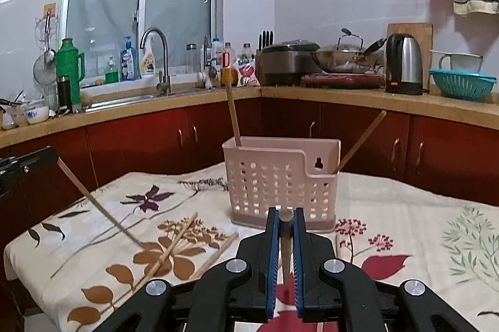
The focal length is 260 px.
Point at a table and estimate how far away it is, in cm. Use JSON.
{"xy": [474, 258], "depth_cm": 30.0}
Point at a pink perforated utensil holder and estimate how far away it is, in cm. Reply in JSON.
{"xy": [282, 190], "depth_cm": 40.1}
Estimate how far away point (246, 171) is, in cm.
40.5
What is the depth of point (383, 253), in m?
0.35
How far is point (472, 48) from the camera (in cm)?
88.1
